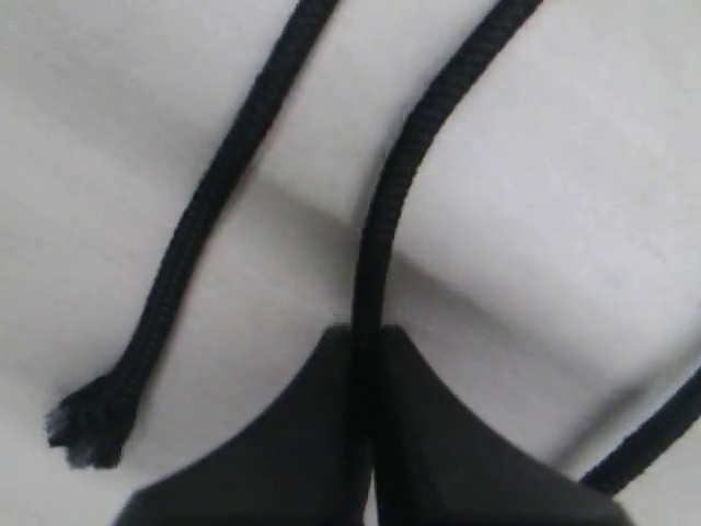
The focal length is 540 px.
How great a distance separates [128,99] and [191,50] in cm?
1.7

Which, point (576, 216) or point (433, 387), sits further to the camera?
point (576, 216)

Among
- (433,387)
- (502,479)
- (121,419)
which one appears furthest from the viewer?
(121,419)

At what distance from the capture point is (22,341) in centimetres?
12.8

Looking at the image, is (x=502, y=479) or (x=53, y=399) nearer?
(x=502, y=479)

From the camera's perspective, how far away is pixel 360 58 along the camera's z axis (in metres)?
0.11

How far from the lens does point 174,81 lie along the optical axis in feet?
0.37

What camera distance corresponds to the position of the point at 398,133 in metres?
0.12

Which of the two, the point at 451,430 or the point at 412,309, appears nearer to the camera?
the point at 451,430

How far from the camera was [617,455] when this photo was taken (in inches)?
5.14

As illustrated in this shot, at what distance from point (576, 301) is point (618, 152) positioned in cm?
3.5

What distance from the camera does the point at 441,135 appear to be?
11.5cm

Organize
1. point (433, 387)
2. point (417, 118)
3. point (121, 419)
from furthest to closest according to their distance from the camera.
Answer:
point (121, 419) → point (417, 118) → point (433, 387)

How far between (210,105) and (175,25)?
0.054 feet

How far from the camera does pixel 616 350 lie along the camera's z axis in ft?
0.43

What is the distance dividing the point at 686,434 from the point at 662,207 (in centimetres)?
6.1

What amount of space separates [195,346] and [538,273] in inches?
3.25

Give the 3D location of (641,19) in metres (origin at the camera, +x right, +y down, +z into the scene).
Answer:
(0.058, -0.044, 0.109)

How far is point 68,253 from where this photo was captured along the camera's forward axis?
122 mm

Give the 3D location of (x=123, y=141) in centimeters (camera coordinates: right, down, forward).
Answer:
(-4.8, -2.1, 11.5)

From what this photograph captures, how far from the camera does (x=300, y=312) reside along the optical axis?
12.7cm

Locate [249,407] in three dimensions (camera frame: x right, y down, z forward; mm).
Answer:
(-25, 41, 134)

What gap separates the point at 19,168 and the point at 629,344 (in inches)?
5.67
